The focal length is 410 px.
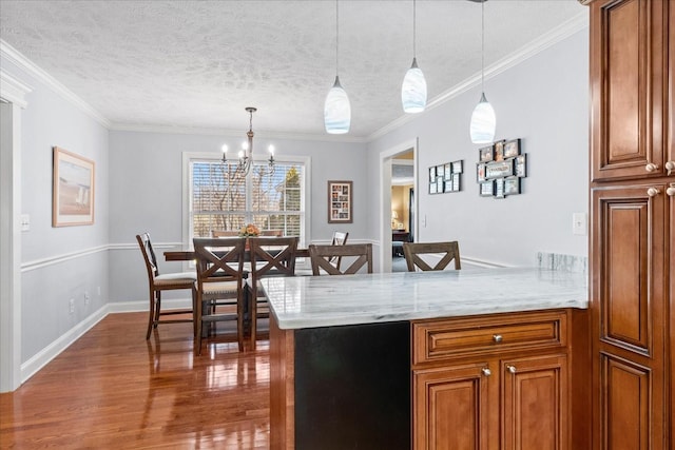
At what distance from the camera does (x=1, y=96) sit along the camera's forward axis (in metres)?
2.66

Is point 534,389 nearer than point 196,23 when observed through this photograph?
Yes

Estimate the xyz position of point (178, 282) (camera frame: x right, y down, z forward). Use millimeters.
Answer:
(-1589, 581, 4059)

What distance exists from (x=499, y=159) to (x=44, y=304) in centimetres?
382

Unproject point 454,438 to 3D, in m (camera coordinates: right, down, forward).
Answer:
(0.45, 0.82, 1.56)

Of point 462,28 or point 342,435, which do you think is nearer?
point 342,435

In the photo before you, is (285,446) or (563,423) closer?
(285,446)

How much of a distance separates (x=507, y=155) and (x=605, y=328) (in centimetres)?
161

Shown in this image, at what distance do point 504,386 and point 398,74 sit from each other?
2.48 metres

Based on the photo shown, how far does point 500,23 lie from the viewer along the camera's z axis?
2404mm

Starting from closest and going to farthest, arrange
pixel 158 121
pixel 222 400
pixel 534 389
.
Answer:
1. pixel 534 389
2. pixel 222 400
3. pixel 158 121

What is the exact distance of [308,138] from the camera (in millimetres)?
5715

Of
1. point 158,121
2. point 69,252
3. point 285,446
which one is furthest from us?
point 158,121

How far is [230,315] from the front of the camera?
372 cm

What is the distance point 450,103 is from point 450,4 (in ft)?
5.15

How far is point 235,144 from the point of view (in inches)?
216

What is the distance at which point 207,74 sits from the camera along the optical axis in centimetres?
326

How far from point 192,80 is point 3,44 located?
4.04 feet

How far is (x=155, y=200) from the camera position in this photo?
207 inches

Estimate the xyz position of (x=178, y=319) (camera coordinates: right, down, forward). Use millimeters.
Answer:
(-1724, 1031, 4402)

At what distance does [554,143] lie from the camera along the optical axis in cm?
256

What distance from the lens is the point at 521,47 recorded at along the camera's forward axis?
2738 millimetres

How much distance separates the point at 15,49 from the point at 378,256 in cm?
428
